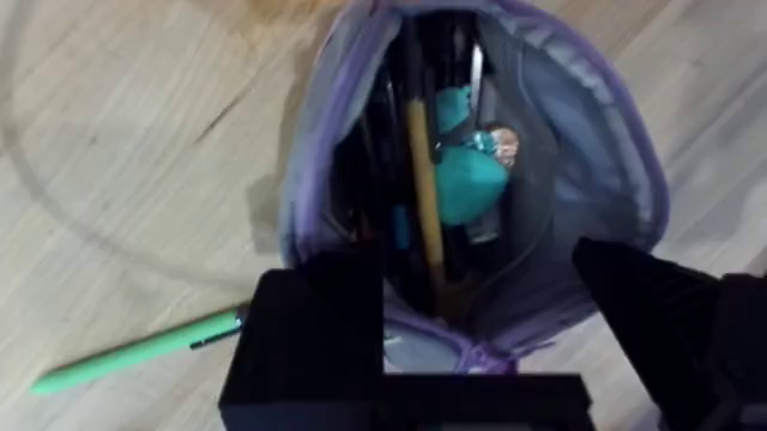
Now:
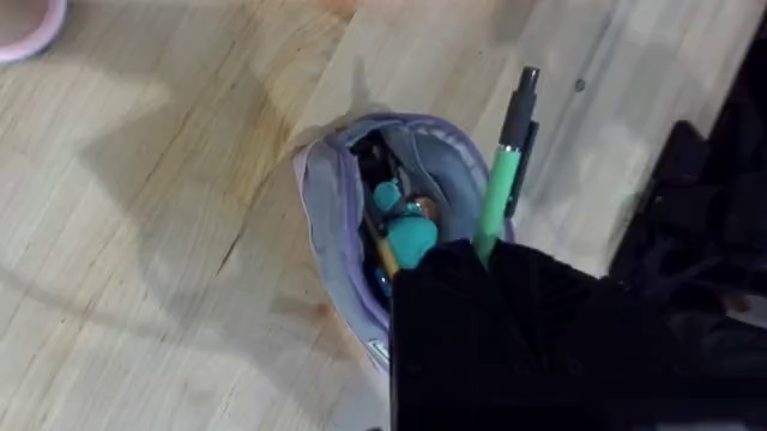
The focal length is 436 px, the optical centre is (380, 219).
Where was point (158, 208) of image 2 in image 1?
[134, 24]
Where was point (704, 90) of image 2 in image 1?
out of view
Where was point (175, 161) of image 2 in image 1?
out of view
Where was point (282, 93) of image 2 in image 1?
out of view
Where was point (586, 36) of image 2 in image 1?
out of view
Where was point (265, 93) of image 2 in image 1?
out of view
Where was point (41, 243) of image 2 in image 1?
out of view
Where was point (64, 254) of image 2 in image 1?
out of view
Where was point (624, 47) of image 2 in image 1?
out of view
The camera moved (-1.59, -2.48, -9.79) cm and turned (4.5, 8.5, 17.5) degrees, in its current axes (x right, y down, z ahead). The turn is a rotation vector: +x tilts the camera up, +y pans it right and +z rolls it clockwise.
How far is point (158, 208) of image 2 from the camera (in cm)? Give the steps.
Match in image 1: (134, 24)
Lens distortion: small
Corrected for the turn = (134, 24) rotated by (-4.5, -8.5, -17.5) degrees = (1, 143)
Shift in x = 1 - 158 = -157 px
Pixels from centre = 1 - 380 = -379 px
Depth = (focal length × move right - pixels from centre × move ahead) / shift = (436 × (-1.59) - (-379) × (-9.79)) / (-157) = (-693.24 - 3710.41) / (-157) = -4403.65 / (-157) = 28.0 cm
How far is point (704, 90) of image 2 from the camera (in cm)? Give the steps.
Match in image 1: out of view, so can't triangulate
Estimated depth ≈ 52.1 cm
